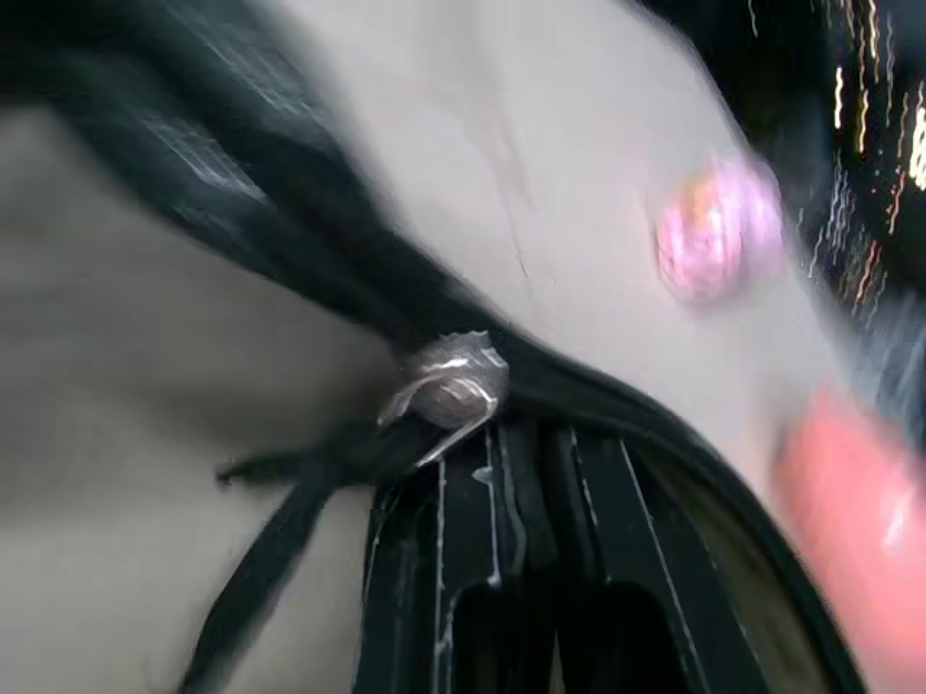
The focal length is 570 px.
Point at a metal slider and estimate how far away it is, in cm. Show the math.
Position in the image: (457, 376)
Edges: (415, 356), (472, 431)
Span in pixels = √((472 - 415)² + (431 - 356)²) = 94 px
True span ≈ 1.2 cm
Depth = focal length × true span / span in pixels = 570 × 1.2 / 94 = 7.3 cm
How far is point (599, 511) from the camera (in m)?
0.063
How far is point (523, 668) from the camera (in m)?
0.060
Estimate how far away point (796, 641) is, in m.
0.074
